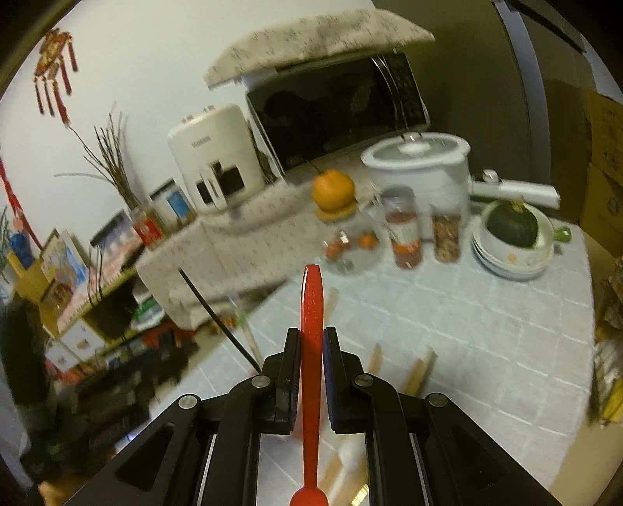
The z-distance from the camera to the red spoon at [311, 350] is eleven centimetres.
The depth of the white pot at [419, 164] is thirty-five centimetres.
The camera is separated from the dark green squash at [511, 225] by twenty-seven centimetres.
The distance between the lens and the surface at [451, 93] is fifty-one centimetres.
Of the surface at [388, 130] and the surface at [270, 100], the one farther from the camera is the surface at [388, 130].
The surface at [196, 216] has a depth from the camera of sixty-six centimetres.
